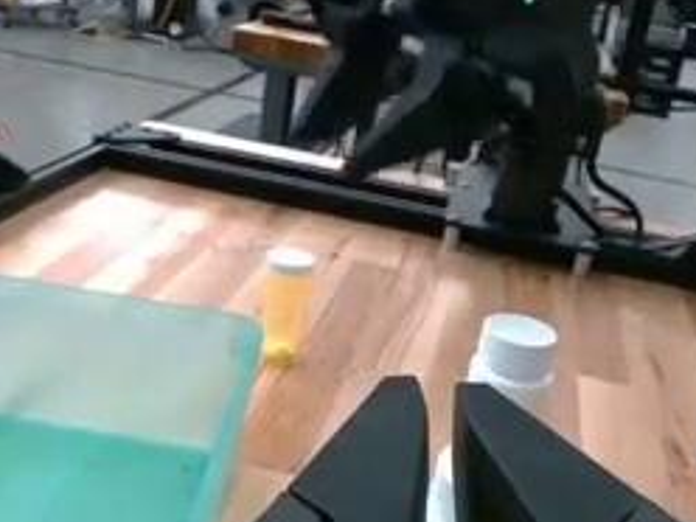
> Check whether the surface at (498, 442) lies at a greater depth than the surface at (405, 43). Reply YES or NO.
NO
> Measured from the camera, is the surface at (164, 321) farther than the surface at (152, 4)? Reply YES or NO.
NO
> Checking: how far is the surface at (166, 40) from my camera right now? Round it.
571 cm
> Which one is farther, camera-wise: the surface at (618, 315) or the surface at (169, 23)?
The surface at (169, 23)
> What is the distance between the surface at (498, 442) and the surface at (164, 321), measured point to point? Round it.
33 cm
